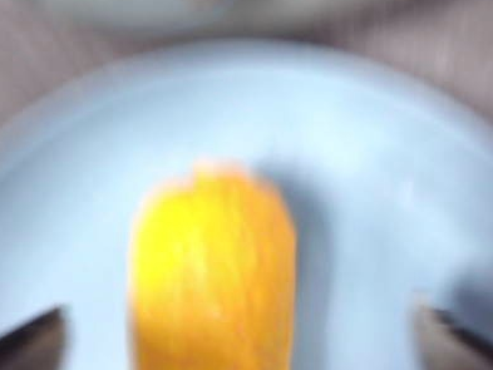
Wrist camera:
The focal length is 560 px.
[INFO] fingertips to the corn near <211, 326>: 0.6 inches
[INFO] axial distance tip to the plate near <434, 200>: 1.0 inches
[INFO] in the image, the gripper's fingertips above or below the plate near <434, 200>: below
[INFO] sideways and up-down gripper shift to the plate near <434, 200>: 2.0 inches to the right, 0.8 inches up
